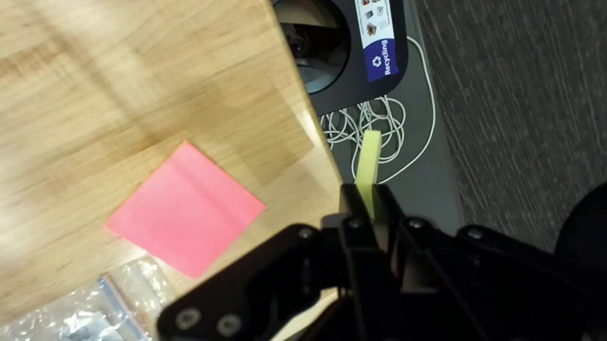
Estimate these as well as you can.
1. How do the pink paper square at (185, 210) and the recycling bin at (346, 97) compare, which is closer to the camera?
pink paper square
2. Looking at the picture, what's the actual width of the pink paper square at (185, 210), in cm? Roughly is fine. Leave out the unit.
8
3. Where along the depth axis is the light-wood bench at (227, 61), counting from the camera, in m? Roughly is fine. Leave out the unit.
0.22
